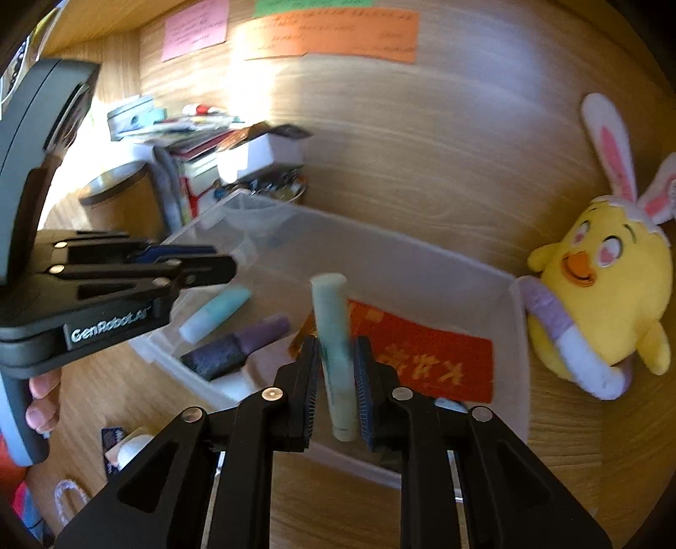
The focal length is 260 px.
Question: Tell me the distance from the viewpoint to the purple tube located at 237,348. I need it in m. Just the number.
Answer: 0.166

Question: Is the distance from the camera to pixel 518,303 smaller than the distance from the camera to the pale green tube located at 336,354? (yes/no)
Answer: no

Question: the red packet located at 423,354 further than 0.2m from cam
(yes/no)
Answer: no

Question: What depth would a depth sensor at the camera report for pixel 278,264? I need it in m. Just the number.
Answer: 0.259

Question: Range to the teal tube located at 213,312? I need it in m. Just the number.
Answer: 0.199

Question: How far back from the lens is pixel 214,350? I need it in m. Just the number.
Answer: 0.158

